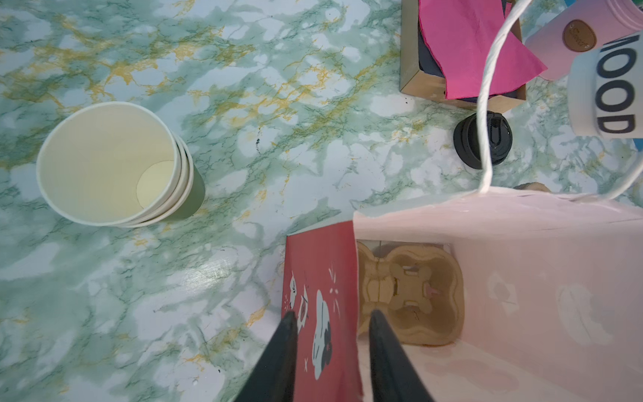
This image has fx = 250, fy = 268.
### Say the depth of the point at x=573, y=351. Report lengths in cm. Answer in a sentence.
Relative to the camera, the point at x=573, y=351 sits at a depth of 18.9 centimeters.

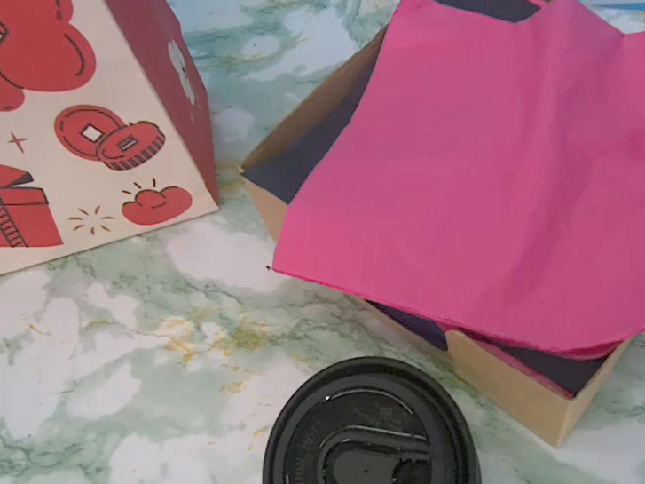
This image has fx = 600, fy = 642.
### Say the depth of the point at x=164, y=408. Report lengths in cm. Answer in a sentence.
Relative to the camera, the point at x=164, y=408 sits at a depth of 32.7 centimeters.

